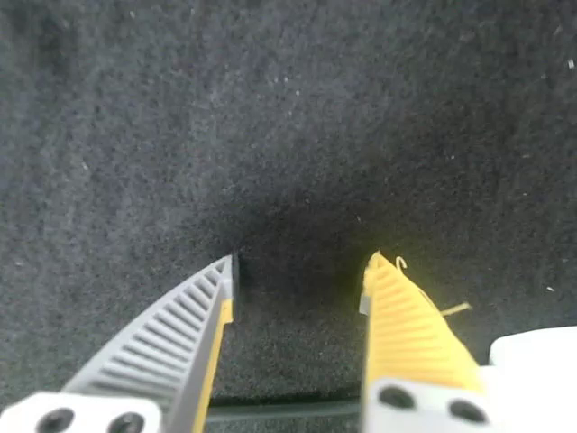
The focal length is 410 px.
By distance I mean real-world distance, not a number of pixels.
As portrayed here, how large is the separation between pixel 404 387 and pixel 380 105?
6.5 cm

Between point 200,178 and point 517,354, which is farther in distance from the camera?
point 517,354

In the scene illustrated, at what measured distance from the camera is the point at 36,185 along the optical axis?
10.6 centimetres

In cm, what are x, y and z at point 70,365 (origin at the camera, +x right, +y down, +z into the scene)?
(-6.4, 4.8, 12.8)

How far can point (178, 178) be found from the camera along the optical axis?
0.11 m

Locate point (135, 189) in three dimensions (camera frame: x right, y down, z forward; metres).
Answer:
(-0.037, -0.006, 0.107)

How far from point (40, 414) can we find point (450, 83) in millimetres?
109

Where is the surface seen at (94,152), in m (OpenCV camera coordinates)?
(-0.046, -0.015, 0.103)

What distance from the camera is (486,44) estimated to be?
98 millimetres

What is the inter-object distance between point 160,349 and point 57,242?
0.05 metres

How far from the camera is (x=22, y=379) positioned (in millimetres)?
128

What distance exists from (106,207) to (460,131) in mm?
94

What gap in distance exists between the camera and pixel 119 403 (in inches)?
2.62

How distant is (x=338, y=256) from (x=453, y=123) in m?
0.05

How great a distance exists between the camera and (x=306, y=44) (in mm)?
96

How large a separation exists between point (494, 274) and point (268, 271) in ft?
0.22

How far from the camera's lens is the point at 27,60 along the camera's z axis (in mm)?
95

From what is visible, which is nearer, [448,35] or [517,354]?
[448,35]

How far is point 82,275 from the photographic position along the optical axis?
0.12 metres

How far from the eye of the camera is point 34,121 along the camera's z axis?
0.10 meters
